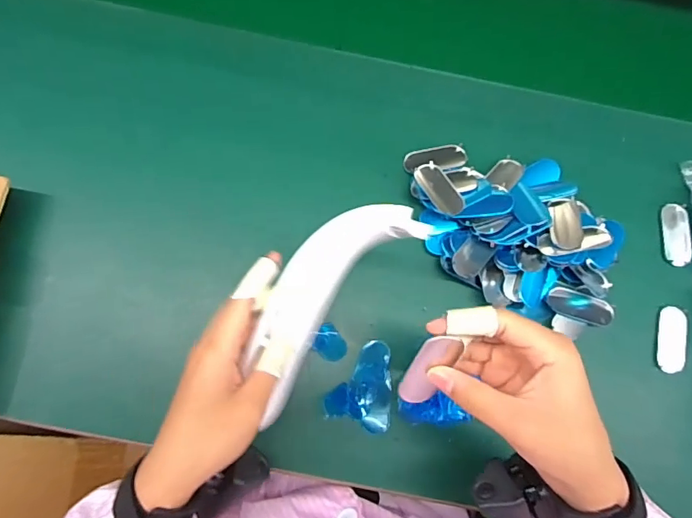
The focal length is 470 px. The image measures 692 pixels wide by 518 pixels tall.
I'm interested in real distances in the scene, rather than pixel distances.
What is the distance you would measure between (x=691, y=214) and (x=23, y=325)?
60.2 cm

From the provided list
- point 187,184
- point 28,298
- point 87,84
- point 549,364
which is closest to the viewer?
point 549,364

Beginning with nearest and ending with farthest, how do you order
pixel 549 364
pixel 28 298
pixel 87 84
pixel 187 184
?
pixel 549 364 < pixel 28 298 < pixel 87 84 < pixel 187 184

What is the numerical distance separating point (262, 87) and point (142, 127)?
132mm

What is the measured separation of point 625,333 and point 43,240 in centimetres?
53.2

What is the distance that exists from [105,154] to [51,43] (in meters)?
0.106

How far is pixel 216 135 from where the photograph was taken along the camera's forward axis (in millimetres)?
504

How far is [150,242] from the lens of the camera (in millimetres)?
467

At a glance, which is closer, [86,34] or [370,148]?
[86,34]

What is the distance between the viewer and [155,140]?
46.9 cm

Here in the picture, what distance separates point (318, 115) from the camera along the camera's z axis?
521mm

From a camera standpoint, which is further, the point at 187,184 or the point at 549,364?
the point at 187,184

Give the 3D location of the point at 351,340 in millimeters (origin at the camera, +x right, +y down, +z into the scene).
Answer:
(4, 73, 419)

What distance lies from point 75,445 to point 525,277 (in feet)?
1.389

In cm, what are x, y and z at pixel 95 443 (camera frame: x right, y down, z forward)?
(-22.4, 16.5, 40.4)

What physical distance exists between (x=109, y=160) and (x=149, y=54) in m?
0.110

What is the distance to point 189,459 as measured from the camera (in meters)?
0.269

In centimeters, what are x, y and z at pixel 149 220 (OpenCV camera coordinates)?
(-20.0, -3.8, 46.9)

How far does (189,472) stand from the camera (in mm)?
270

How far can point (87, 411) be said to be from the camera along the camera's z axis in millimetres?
410

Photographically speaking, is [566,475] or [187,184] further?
[187,184]

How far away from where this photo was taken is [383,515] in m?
0.359

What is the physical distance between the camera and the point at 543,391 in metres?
0.270
